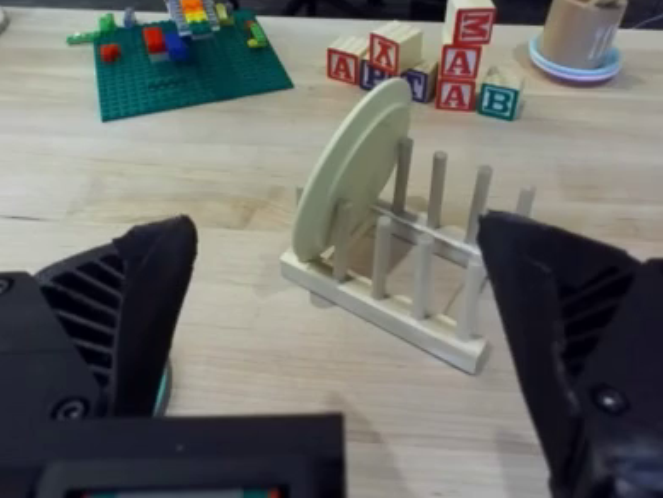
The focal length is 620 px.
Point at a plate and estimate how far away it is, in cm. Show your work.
Location: (357, 159)
Edge pixels: (300, 257), (405, 82)
Size in the image = √((405 − 300)² + (257 − 82)²) = 204 px
Actual size ≈ 10.8 cm
Distance = focal length × actual size / size in the image = 620 × 10.8 / 204 = 32.8 cm
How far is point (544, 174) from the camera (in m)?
0.450
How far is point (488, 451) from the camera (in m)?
0.294
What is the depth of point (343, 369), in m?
0.328
